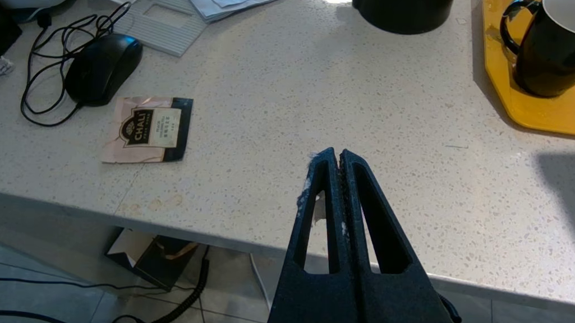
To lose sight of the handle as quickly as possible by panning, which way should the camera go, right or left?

left

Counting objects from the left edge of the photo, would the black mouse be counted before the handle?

yes

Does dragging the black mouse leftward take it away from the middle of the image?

yes

